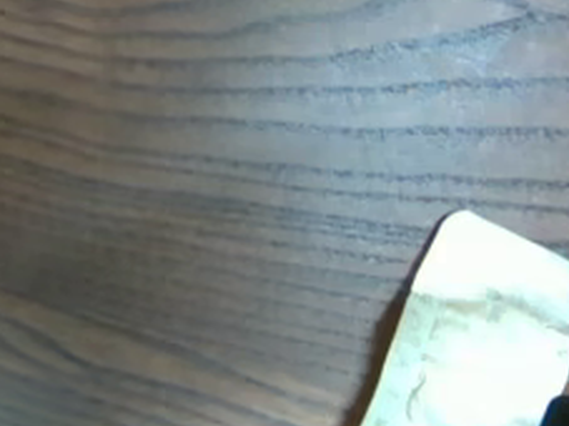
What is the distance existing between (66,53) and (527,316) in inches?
5.94

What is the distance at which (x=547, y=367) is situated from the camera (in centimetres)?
25.4

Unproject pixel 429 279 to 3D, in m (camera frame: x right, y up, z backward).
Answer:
(0.040, -0.019, -0.251)

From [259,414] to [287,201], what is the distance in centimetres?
6.4

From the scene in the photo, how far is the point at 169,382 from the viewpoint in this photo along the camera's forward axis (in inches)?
9.72

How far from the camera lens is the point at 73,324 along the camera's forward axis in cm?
24.1

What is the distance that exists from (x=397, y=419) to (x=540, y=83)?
0.10 m

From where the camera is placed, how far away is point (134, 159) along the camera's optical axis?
9.32 inches

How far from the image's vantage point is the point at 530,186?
0.25 meters

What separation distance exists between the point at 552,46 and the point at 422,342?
91 millimetres

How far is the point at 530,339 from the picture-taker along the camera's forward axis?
0.828 feet

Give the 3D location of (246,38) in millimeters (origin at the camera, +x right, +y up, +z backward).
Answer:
(-11, 50, -237)

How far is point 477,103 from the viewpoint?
24.8 centimetres

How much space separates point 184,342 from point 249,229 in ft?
0.13

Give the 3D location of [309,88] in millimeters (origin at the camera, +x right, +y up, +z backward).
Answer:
(6, 36, -241)

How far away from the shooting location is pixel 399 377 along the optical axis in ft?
0.83

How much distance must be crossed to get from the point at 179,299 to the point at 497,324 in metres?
0.09

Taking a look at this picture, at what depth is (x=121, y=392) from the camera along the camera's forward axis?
0.805 ft
